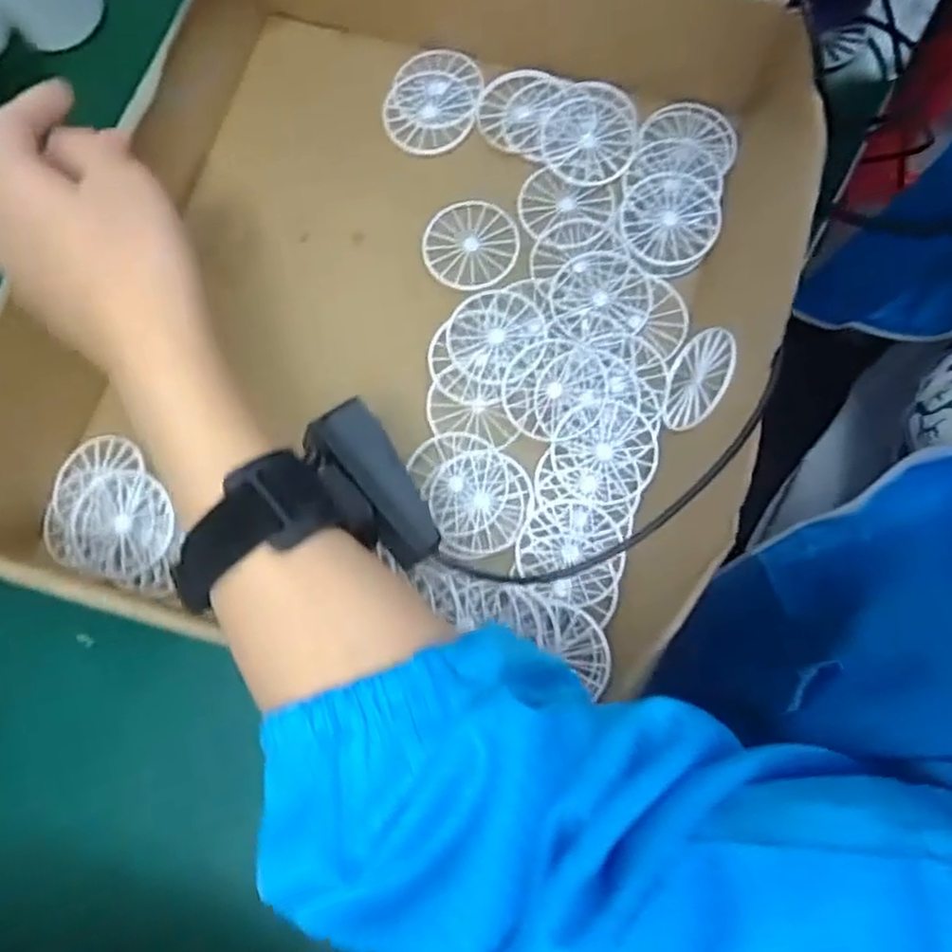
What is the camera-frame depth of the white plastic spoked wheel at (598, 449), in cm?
36.8
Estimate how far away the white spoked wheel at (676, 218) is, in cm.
39.2
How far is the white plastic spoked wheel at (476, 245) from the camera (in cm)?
40.2
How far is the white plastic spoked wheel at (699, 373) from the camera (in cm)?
35.6
